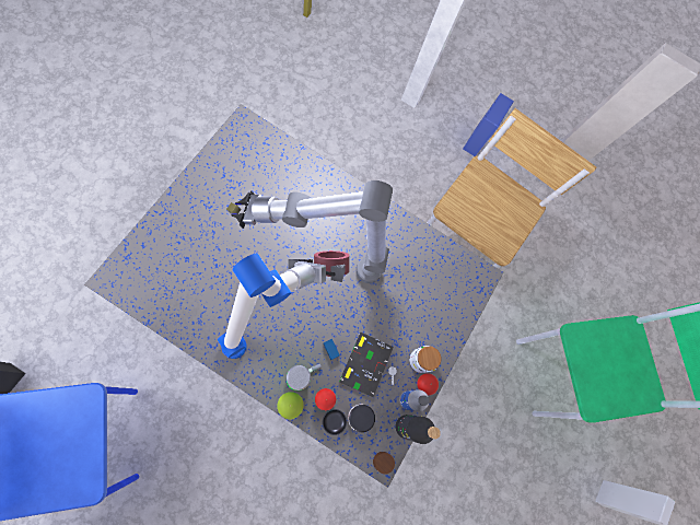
1. Along the viewing direction, how far away is the can @ [361, 418]?
151 cm.
2. From the camera's point of view, which is nearer: the book @ [366, 364] or the bottle @ [417, 429]?
The bottle.
3. Camera distance of the surface at [348, 258]?
129 cm.
4. How far is the bowl @ [334, 422] from where the picture was taken?
152 cm.
